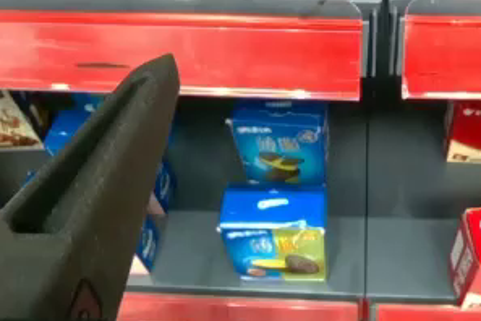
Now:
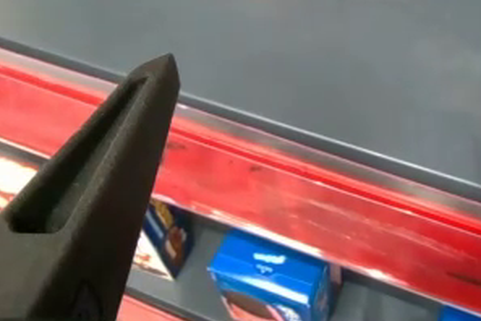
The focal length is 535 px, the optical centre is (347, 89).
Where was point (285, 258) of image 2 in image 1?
hidden
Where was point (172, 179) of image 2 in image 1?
out of view
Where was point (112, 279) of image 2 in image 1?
on the gripper
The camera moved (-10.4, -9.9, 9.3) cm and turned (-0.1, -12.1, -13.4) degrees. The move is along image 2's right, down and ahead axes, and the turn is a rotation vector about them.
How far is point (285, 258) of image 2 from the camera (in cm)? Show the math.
In image 1: hidden, so can't triangulate
Depth by eye ≈ 43.2 cm
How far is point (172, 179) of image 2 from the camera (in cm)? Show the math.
In image 1: out of view, so can't triangulate
Depth by eye ≈ 20.4 cm
